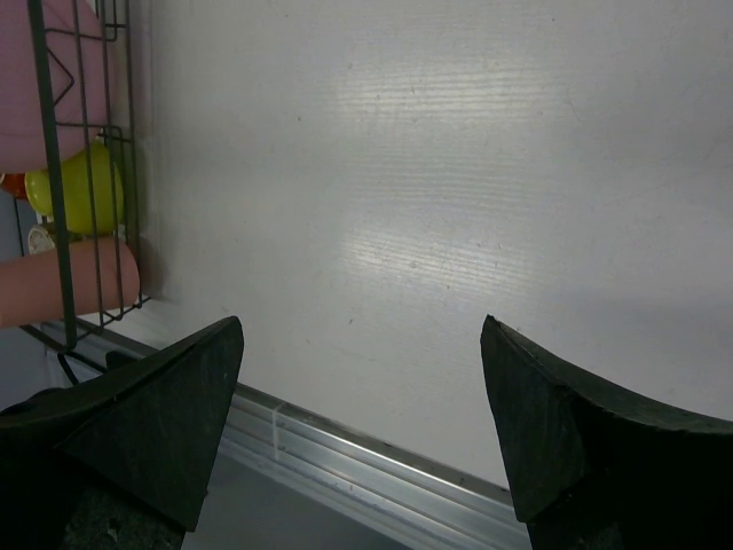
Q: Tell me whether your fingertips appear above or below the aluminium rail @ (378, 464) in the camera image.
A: The fingertips appear above the aluminium rail @ (378, 464) in the camera image.
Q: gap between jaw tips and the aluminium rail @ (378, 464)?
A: From the end effector fingertips to the aluminium rail @ (378, 464) it is 0.32 m.
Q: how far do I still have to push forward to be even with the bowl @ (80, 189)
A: The bowl @ (80, 189) lies ahead of the gripper tips, along the gripper axis, by 0.27 m.
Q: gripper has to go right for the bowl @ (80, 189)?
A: No
